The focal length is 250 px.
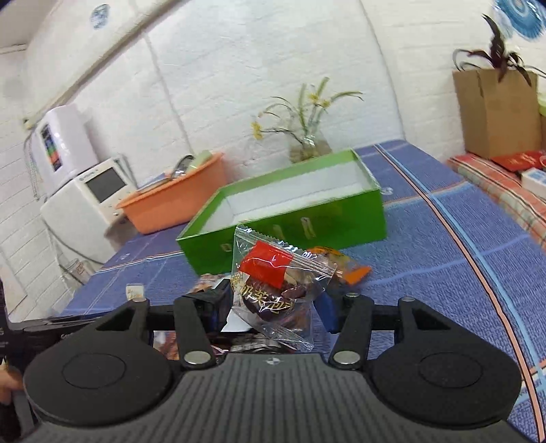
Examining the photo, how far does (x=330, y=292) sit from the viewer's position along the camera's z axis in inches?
4.26

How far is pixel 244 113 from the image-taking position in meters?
0.72

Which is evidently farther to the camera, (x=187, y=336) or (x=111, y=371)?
(x=187, y=336)

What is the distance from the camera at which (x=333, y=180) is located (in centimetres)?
48.0

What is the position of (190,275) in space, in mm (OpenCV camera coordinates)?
(-137, 86, 391)

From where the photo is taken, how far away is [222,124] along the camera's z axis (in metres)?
0.74

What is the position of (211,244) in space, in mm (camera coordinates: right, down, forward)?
(-85, 30, 336)

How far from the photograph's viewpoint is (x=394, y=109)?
25.00 inches

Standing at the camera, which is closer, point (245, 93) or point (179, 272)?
point (179, 272)

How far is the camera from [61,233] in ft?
2.57

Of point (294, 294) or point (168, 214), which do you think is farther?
point (168, 214)

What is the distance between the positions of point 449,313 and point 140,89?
3.248 ft

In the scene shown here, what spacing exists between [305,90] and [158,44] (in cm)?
52.4

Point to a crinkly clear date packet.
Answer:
[273, 283]

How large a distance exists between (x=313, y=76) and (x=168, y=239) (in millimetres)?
588

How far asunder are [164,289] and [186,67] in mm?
675

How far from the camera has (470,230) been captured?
0.24 metres

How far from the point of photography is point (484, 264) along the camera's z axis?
0.19 m
